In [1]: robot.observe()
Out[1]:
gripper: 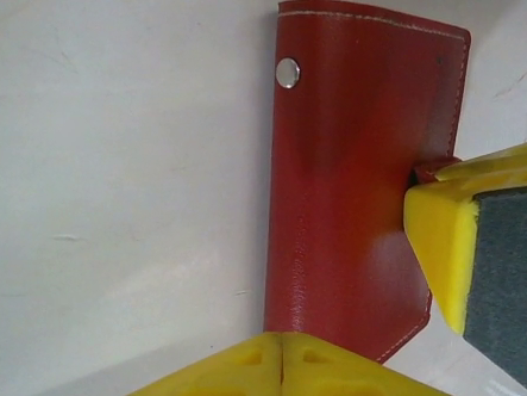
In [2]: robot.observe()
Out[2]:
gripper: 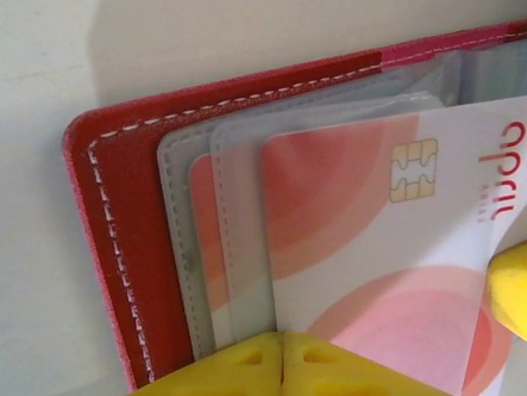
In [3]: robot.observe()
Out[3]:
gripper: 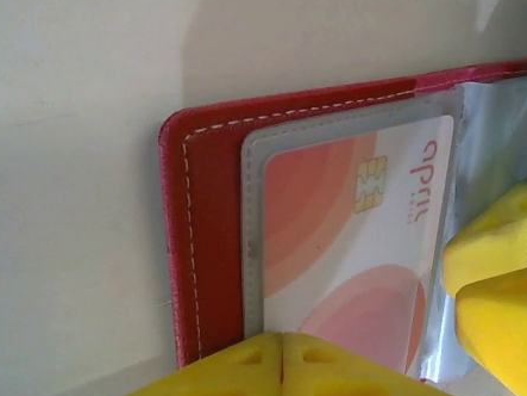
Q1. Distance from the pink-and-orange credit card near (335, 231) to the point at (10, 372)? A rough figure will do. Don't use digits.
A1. Six centimetres

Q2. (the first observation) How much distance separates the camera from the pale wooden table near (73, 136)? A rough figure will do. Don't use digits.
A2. Nine centimetres

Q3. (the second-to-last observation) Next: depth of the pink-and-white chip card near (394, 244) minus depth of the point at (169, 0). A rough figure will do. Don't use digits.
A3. Two centimetres

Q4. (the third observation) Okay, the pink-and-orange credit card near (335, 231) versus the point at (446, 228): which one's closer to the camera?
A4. The pink-and-orange credit card near (335, 231)

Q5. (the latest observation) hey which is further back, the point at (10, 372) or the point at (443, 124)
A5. The point at (443, 124)

